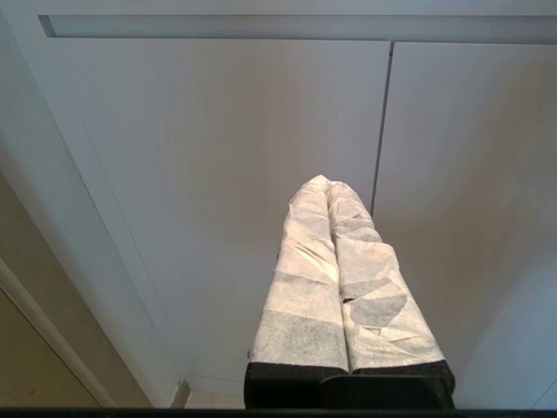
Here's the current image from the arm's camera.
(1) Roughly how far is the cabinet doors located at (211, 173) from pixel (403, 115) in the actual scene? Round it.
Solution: Around 28 cm
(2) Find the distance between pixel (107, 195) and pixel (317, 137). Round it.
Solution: Around 37 cm
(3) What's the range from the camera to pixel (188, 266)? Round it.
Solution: Around 72 cm
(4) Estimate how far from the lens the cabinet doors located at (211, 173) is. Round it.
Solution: Around 57 cm
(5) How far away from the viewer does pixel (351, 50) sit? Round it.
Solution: Around 42 cm
